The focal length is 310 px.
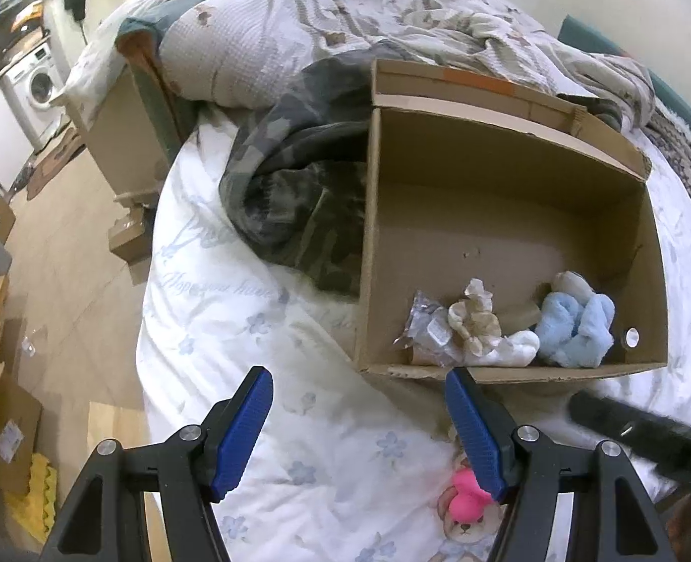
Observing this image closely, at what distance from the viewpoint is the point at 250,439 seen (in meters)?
0.089

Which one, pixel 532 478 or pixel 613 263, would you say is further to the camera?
pixel 613 263

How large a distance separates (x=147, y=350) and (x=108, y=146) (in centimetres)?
71.7

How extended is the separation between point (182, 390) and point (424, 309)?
222 millimetres

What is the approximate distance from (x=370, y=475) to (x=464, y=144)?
275 mm

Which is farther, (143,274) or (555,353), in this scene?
(143,274)

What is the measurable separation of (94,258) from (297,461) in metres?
1.126

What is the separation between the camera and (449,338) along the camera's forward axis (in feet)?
0.792

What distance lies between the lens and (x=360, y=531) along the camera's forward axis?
0.179 m

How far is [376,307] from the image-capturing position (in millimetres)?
270

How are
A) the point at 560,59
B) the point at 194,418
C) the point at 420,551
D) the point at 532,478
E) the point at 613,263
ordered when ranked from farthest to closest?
1. the point at 560,59
2. the point at 613,263
3. the point at 194,418
4. the point at 420,551
5. the point at 532,478

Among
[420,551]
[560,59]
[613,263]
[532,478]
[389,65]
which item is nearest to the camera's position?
[532,478]

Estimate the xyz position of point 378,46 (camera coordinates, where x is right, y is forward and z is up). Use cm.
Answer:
(4.2, 34.7, 33.2)

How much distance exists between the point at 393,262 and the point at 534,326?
0.147 m

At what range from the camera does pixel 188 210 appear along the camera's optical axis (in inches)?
12.99

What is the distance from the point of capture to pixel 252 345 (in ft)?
0.824

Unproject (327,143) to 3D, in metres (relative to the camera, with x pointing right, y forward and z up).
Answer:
(-0.019, 0.298, 0.142)

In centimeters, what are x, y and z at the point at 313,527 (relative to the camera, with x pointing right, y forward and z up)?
(-2.6, 18.0, -18.6)

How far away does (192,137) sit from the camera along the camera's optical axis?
41.1 cm

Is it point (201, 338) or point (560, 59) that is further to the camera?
point (560, 59)

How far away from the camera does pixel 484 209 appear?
0.293 m

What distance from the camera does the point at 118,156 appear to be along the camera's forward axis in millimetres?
645

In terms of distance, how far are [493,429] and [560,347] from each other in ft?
0.694
